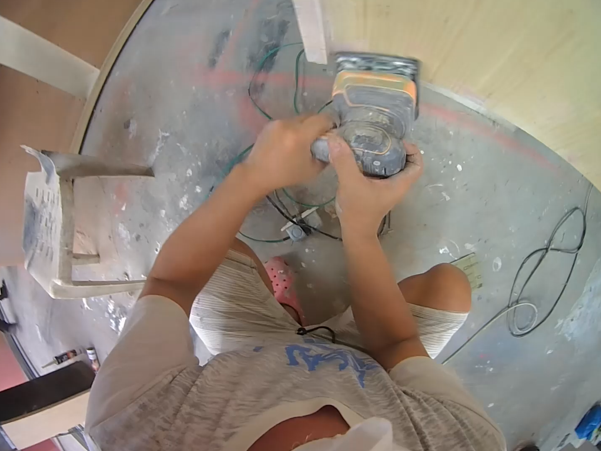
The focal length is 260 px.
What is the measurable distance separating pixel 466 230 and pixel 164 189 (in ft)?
3.222

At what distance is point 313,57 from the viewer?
26.6 centimetres

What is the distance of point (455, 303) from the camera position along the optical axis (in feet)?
1.117

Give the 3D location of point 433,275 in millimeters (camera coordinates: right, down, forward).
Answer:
(230, 86, 399)

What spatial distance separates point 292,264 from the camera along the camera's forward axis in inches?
28.97

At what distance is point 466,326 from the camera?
642 mm

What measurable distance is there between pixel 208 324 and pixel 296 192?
17.49 inches

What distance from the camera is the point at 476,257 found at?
641 mm

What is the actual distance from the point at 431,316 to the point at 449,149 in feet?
1.774

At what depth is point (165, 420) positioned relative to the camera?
0.136 meters

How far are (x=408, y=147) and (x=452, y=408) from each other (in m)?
0.274

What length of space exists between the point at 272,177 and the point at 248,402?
0.229 meters

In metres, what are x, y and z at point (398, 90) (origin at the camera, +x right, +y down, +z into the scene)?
(0.105, -0.144, 0.235)

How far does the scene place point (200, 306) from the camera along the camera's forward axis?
39.8cm

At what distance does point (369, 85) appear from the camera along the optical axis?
0.245 metres

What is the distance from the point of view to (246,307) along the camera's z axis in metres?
0.428

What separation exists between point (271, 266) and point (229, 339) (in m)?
0.293

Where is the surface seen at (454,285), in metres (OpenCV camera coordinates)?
(0.251, 0.098, 0.358)
